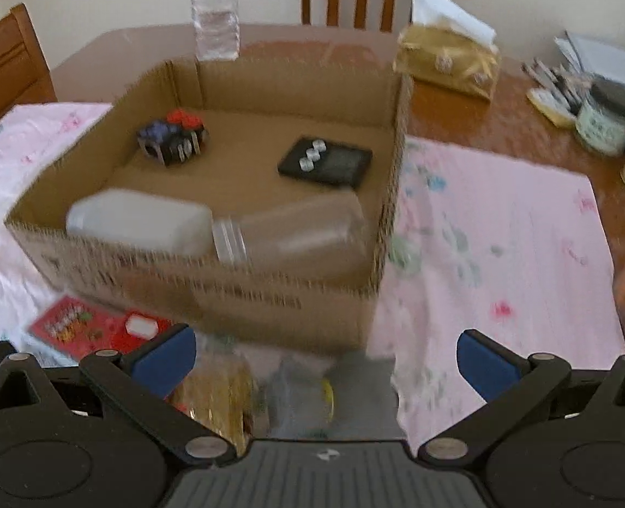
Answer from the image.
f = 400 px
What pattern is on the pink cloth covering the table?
The cloth has a floral pattern with scattered pink flowers and greenish leaves.

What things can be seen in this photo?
Cardboard box, plastic bottles, black object, tissue pack, jar, packets, tablecloth, table, chairs, gripper

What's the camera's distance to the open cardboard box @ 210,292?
Somewhere near 8.3 in.

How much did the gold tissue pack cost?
Can't tell from the photo

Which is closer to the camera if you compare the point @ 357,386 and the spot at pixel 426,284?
the point @ 357,386

